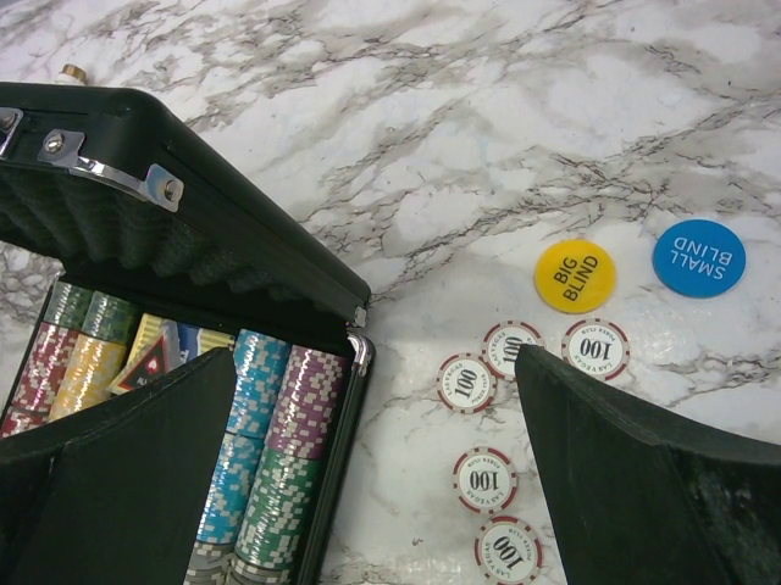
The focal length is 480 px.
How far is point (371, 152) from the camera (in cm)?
38.7
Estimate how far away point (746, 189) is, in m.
0.30
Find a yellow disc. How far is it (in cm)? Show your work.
Location: (576, 271)
Endpoints: (535, 276), (615, 276)
Apparent span = 615 - 535 = 80 px
Actual span ≈ 5.1 cm
Distance from the camera = focal length · actual span / apparent span = 480 · 5.1 / 80 = 30.6 cm
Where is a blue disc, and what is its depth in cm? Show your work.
Location: (698, 255)
Endpoints: (699, 219), (699, 297)
Apparent span = 297 - 219 = 78 px
Actual span ≈ 5.0 cm
Distance from the camera = focal length · actual span / apparent span = 480 · 5.0 / 78 = 30.8 cm
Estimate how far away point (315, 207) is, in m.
0.39
